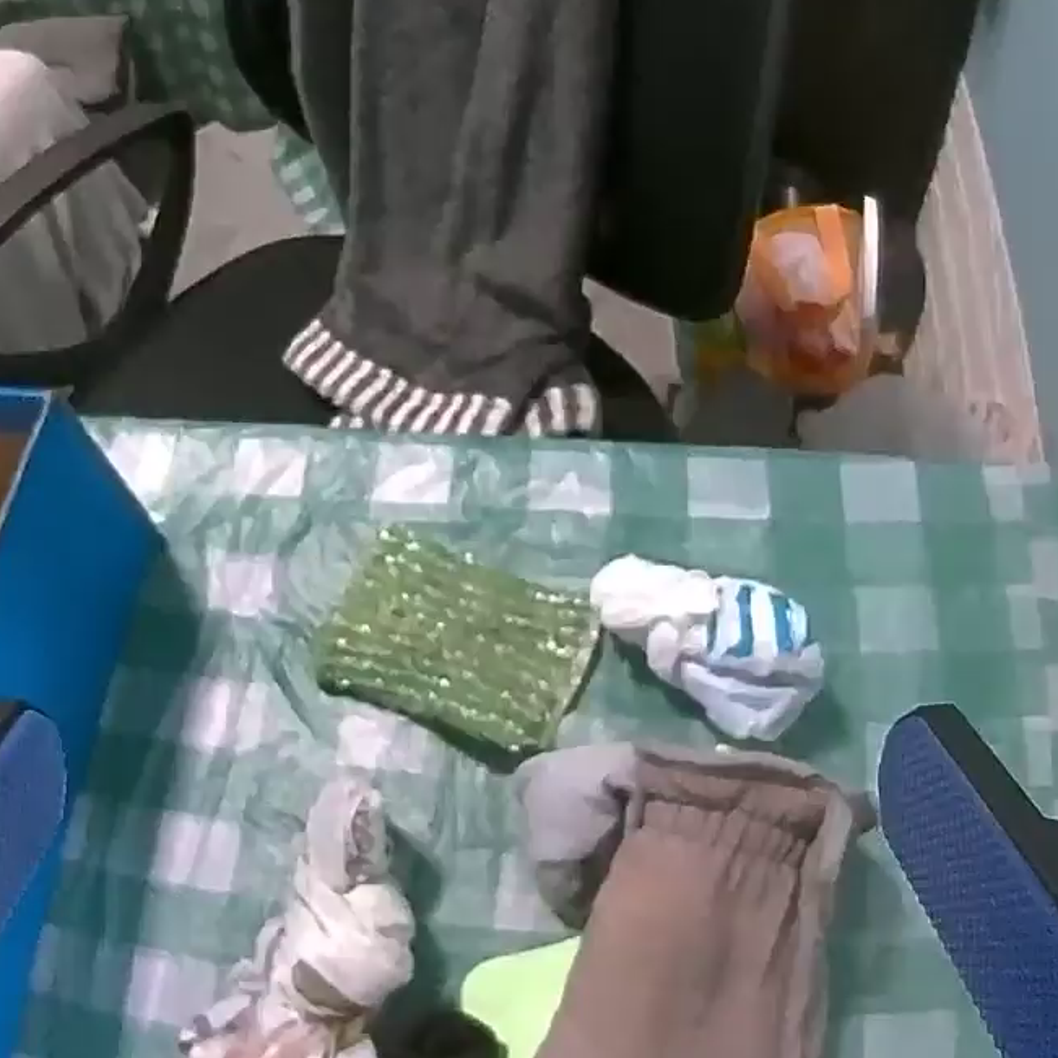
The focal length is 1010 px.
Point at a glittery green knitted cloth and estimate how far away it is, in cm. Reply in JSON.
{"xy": [434, 633], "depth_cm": 39.6}
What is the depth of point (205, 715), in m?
0.399
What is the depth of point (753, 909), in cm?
28.5
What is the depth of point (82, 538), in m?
0.381
